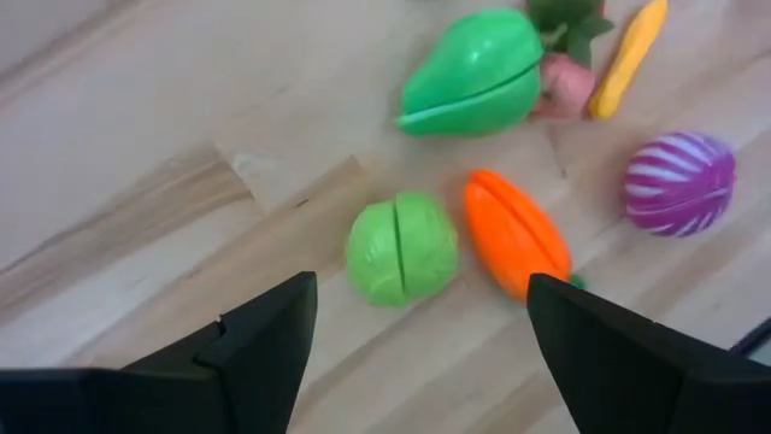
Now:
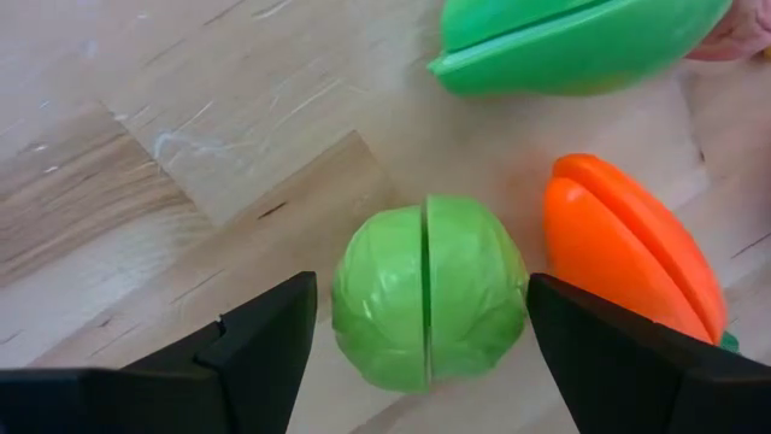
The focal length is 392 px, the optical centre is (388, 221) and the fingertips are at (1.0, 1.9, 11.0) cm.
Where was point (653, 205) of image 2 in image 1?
[526, 202]
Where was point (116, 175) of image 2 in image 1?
[210, 180]
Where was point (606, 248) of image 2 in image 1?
[498, 224]
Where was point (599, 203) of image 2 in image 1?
[494, 199]
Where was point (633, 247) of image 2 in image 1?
[513, 226]
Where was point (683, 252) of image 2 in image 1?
[543, 229]
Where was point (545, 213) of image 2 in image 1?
[465, 203]
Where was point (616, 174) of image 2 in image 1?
[503, 183]
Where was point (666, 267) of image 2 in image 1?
[534, 237]
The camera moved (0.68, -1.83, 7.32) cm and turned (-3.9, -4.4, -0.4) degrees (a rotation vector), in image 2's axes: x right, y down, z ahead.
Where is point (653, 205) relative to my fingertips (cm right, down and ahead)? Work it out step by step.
In image 1: (526, 202)
Lens distortion: small
Corrected for the turn = (526, 202) rotated by (3.9, 4.4, 0.4) degrees = (562, 175)
Parallax in x = 562 - 653 = -91 px
Pixels from centre = 562 - 388 = 174 px
Depth = (focal length · move right - pixels from centre · move ahead) / parallax = (392 · 0.68 - 174 · 7.32) / (-91) = (266.56 - 1273.68) / (-91) = -1007.12 / (-91) = 11.1 cm
Right of the camera = (x - centre x) · depth / focal length = (653 - 388) · 11.1 / 392 = 7.5 cm
Down from the camera = (y - centre y) · depth / focal length = (205 - 221) · 11.1 / 392 = -0.5 cm
From the fingertips = (right, down, depth) - fingertips = (7.5, -0.5, 11.1) - (1.0, 1.9, 11.0) = (6.5, -2.4, 0.1) cm
Would the fingertips close on that exact spot? no
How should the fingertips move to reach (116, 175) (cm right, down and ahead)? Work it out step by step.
In image 1: (210, 180)
Lens distortion: small
Corrected for the turn = (210, 180) rotated by (3.9, 4.4, 0.4) degrees = (244, 153)
Parallax in x = 244 - 116 = 128 px
Pixels from centre = 244 - 388 = -144 px
Depth = (focal length · move right - pixels from centre · move ahead) / parallax = (392 · 0.68 - (-144) · 7.32) / 128 = (266.56 - (-1054.08)) / 128 = 1320.64 / 128 = 10.3 cm
Right of the camera ≈ -7.3 cm
Down from the camera ≈ -1.2 cm
From the fingertips = (right, down, depth) - fingertips = (-7.3, -1.2, 10.3) - (1.0, 1.9, 11.0) = (-8.3, -3.1, -0.7) cm
Would the fingertips close on that exact spot? no
